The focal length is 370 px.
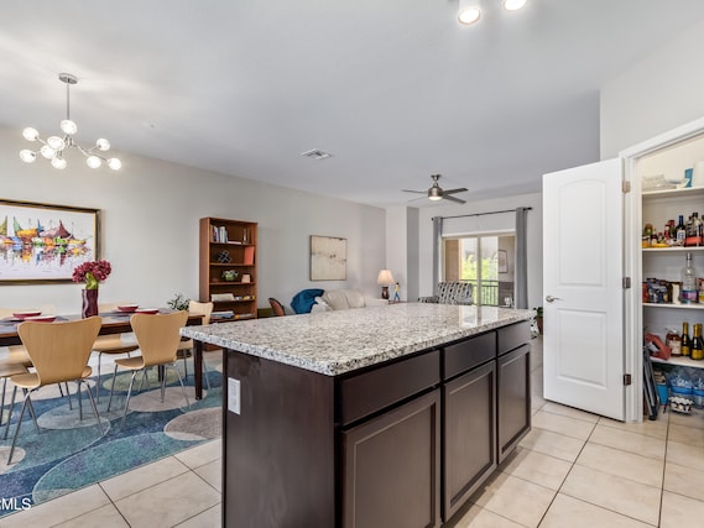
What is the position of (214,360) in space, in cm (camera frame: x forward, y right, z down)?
(471, -175, 123)

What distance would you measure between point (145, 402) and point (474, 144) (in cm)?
425

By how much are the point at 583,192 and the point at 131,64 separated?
3537 millimetres

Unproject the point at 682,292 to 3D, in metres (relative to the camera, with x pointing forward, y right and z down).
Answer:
(3.02, 2.57, 0.22)

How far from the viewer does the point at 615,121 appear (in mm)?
2991

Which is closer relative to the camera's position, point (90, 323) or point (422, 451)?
point (422, 451)

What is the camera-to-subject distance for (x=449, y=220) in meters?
8.31

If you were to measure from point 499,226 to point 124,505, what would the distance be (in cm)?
730

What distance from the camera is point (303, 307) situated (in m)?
6.32

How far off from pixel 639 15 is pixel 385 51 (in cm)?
146

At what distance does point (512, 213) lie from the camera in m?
7.41

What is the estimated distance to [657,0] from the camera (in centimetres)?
211

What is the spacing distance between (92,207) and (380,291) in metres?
5.75

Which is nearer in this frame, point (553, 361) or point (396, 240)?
point (553, 361)

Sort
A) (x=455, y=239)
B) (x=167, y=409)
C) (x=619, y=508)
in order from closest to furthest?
(x=619, y=508) → (x=167, y=409) → (x=455, y=239)

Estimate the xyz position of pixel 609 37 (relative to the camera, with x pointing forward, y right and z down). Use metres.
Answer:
(2.42, 1.62, -1.43)

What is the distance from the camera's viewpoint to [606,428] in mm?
2813

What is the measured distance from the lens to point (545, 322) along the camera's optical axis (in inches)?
132

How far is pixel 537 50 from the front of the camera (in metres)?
2.53

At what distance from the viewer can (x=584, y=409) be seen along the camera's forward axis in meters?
3.11

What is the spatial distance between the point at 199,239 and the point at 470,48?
13.6ft

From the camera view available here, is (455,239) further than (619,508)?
Yes

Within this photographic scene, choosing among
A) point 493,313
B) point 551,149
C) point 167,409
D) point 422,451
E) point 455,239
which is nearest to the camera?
point 422,451
